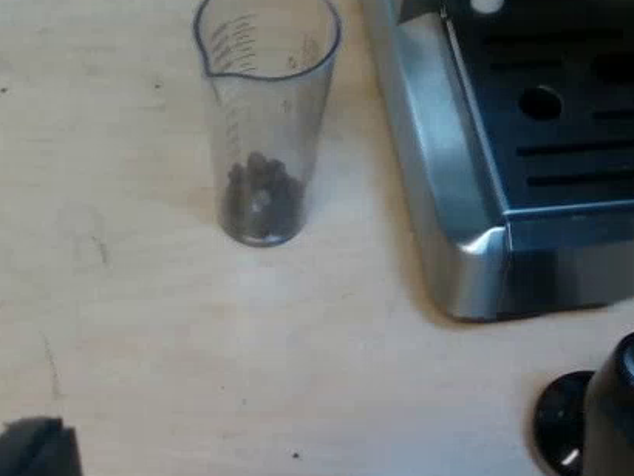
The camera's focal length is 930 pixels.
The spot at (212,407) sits 37 centimeters from the camera.
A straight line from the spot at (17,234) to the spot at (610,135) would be 25 centimeters long.
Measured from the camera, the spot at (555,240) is 36 centimeters away.
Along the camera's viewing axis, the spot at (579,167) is 38 centimeters out.
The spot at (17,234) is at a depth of 41 centimeters.
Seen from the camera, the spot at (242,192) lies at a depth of 38 centimeters.
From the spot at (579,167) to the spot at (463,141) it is 5 centimeters.
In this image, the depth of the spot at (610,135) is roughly 39 centimeters.
